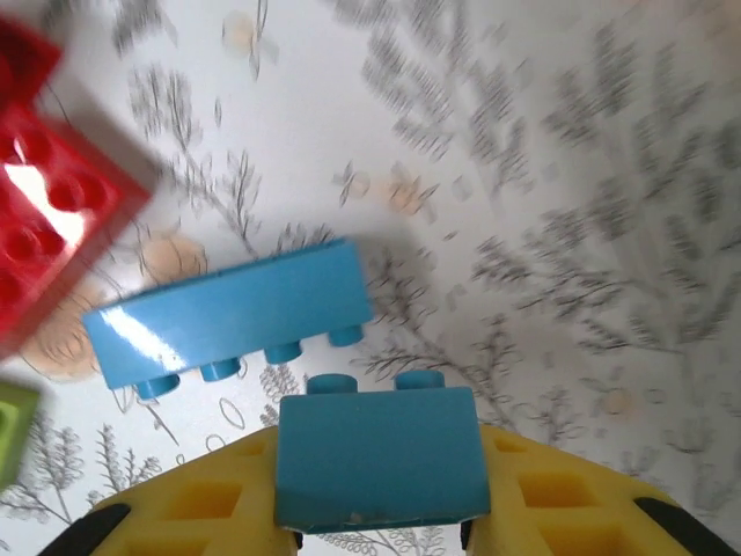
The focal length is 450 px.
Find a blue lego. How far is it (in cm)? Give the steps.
Position in the image: (269, 304)
Edges: (99, 358), (364, 286)
Apparent size = √((364 − 99)² + (358 − 286)²) = 275 px
Real size ≈ 6.2 cm
Distance from the camera = focal length × real size / apparent size = 450 × 6.2 / 275 = 10.1 cm
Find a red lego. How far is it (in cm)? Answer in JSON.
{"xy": [67, 199], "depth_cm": 10.7}
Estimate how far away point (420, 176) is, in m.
0.132
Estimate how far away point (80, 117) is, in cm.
12.2
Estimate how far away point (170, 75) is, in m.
0.123
